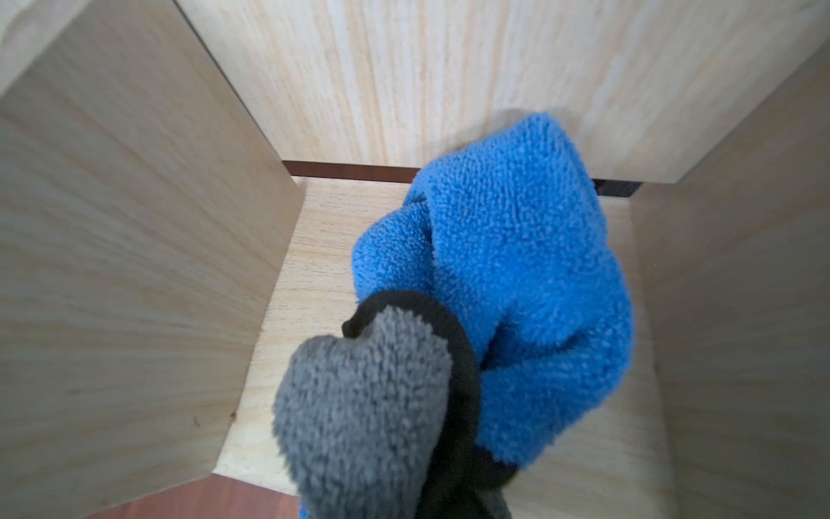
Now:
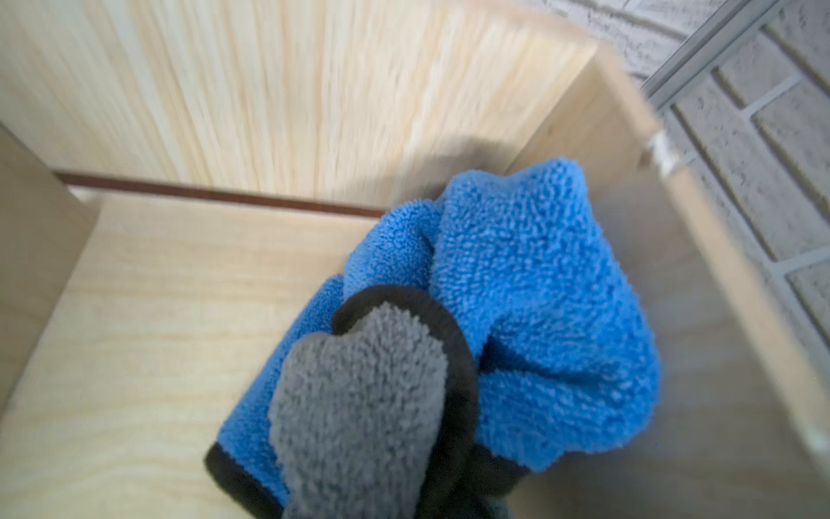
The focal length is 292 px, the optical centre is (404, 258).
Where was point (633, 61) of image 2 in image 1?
out of view
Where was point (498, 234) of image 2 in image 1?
moved
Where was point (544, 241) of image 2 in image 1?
moved
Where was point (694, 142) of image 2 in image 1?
out of view
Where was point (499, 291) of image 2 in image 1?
moved
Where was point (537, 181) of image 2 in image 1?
moved
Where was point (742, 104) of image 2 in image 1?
out of view
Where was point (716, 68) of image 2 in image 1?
out of view
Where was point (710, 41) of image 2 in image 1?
out of view
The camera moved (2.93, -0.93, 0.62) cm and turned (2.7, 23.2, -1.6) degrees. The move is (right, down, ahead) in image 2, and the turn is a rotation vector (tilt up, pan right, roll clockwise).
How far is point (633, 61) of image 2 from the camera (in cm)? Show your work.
Same point in image 1: out of view, so can't triangulate
Depth by eye ≈ 38.1 cm
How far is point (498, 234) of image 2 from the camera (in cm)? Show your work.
Same point in image 1: it moved, so can't triangulate
Depth by eye ≈ 7.1 cm
